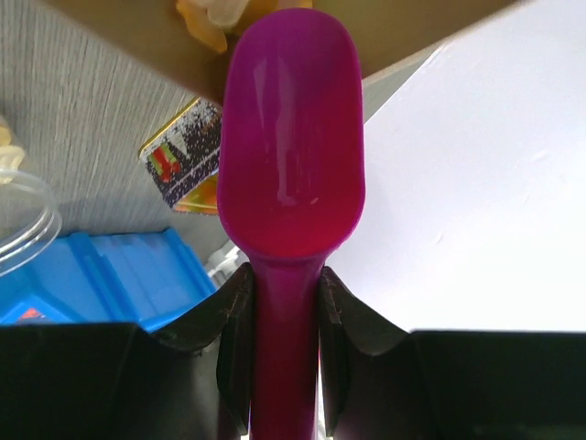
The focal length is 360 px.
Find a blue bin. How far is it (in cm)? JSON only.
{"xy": [143, 279], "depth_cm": 36.7}
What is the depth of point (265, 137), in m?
0.12
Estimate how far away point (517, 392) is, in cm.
3.0
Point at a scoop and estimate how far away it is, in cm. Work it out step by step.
Position in the image: (291, 174)
Edge pixels: (222, 224), (355, 224)
Size in pixels = 355 − 222 = 133 px
Physical size ≈ 4.3 cm
Distance = focal length × physical size ÷ size in pixels = 360 × 4.3 ÷ 133 = 11.6 cm
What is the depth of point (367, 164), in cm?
59.1
